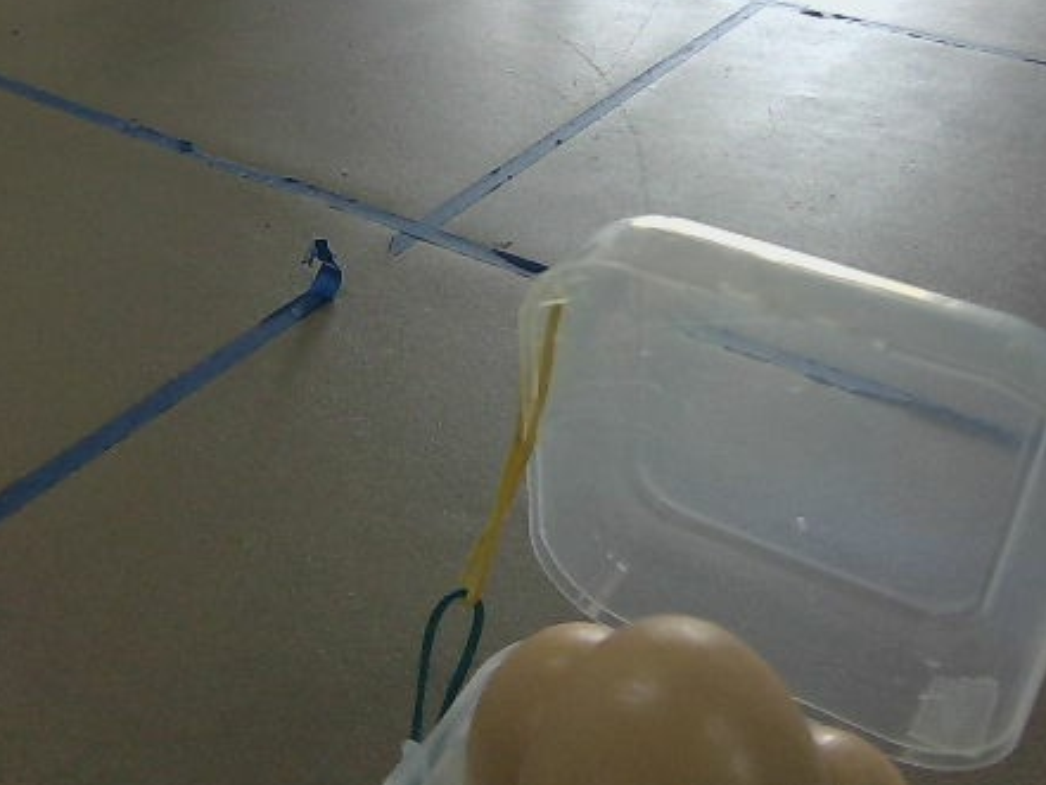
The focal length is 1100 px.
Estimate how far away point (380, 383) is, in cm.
37.6
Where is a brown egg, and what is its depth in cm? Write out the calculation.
Location: (672, 724)
Edge pixels: (541, 718), (802, 718)
Size in pixels = 802 − 541 = 261 px
Real size ≈ 3.6 cm
Distance = focal length × real size / size in pixels = 1100 × 3.6 / 261 = 15.2 cm
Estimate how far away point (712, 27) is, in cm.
72.7
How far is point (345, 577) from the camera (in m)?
0.300
